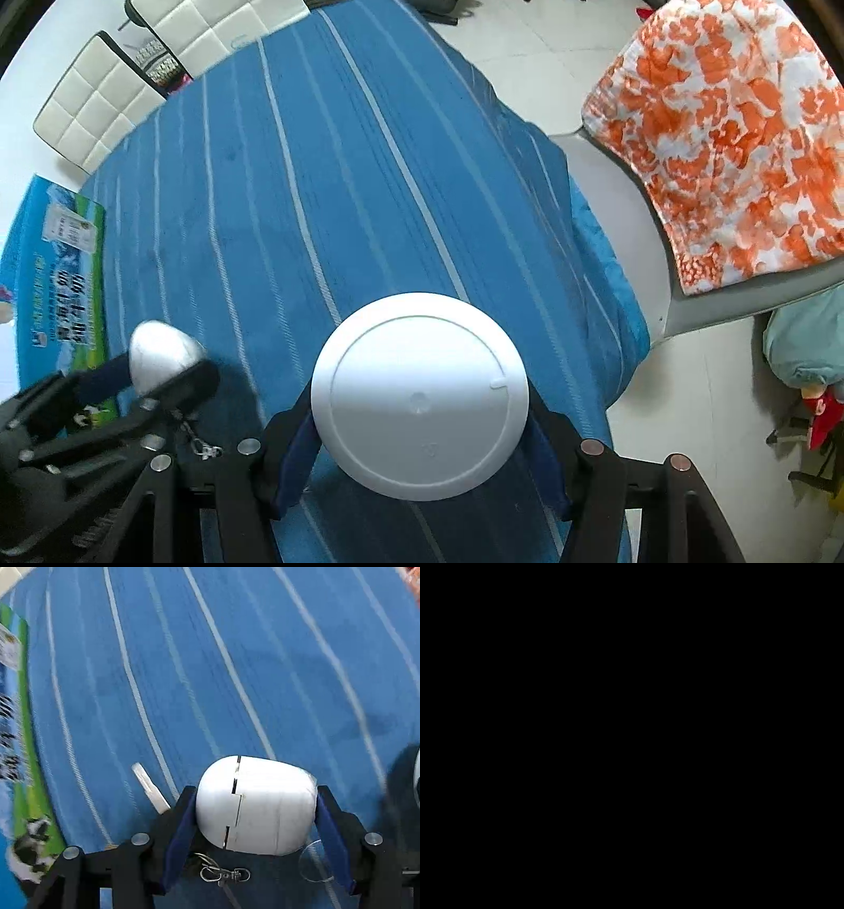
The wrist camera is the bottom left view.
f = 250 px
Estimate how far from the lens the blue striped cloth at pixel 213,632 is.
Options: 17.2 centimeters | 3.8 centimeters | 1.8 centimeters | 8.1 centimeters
17.2 centimeters
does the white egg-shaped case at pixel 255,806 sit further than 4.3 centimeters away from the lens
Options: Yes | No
Yes
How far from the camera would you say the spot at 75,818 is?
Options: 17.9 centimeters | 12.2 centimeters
17.9 centimeters
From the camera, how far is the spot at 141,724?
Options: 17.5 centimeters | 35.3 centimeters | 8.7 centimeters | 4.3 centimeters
17.5 centimeters
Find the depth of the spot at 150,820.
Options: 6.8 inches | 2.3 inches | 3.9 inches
6.8 inches
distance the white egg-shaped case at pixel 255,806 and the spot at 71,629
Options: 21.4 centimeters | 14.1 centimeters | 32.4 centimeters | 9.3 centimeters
21.4 centimeters
